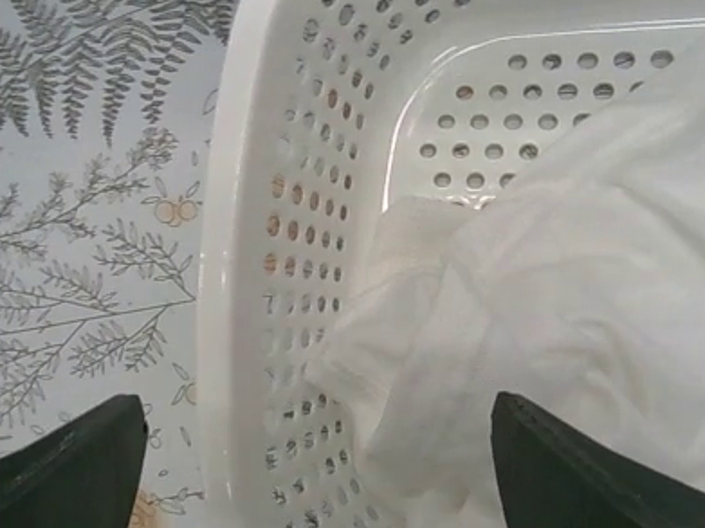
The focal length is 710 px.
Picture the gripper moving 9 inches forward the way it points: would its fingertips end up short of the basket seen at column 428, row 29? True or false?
false
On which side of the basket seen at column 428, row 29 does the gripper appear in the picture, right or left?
left
